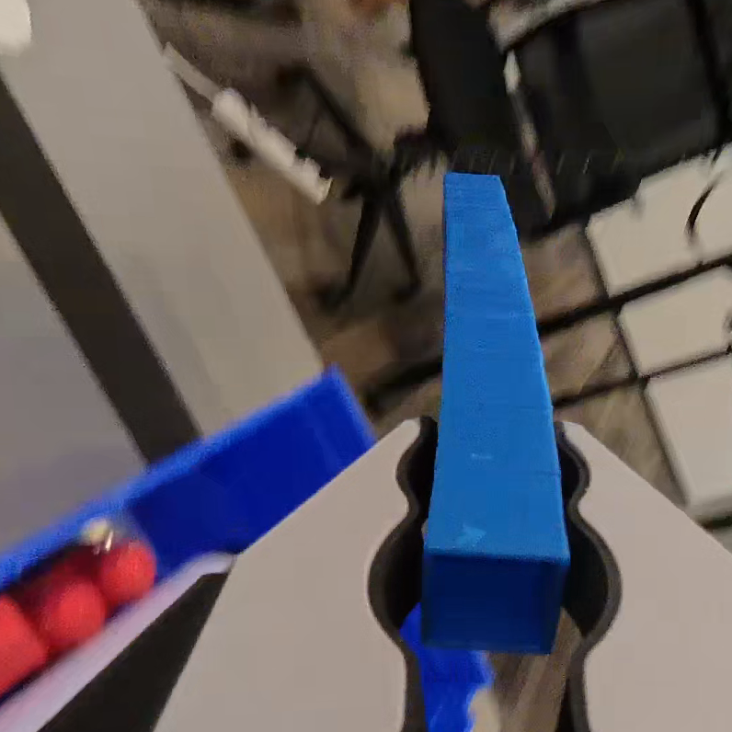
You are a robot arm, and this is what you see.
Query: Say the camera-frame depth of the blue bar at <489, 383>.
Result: ~5.3 inches
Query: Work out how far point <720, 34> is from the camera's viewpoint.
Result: ~70.5 inches
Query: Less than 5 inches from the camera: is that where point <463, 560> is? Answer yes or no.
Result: Yes
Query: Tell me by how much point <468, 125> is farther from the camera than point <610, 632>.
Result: ~64.2 inches
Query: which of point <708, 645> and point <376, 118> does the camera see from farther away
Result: Point <376, 118>
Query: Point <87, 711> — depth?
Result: ~3.0 inches
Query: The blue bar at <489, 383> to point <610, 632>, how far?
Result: ~2.5 inches
